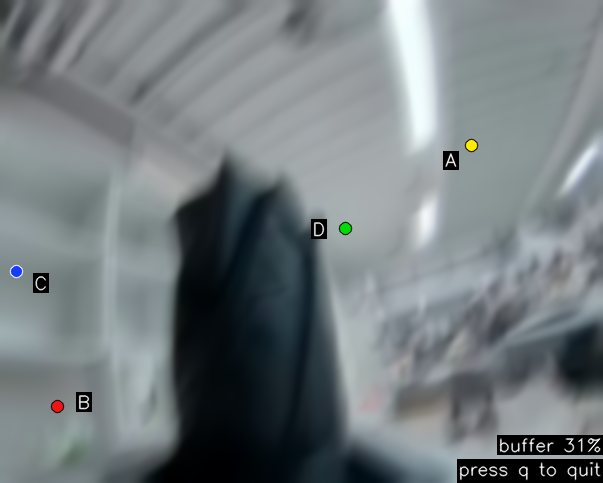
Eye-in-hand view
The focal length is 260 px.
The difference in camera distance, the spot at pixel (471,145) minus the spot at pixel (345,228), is -972 mm.
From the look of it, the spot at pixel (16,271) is 527 mm from the camera.
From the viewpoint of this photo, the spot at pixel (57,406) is 472 mm away.
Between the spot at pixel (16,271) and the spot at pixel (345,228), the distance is 3434 mm.
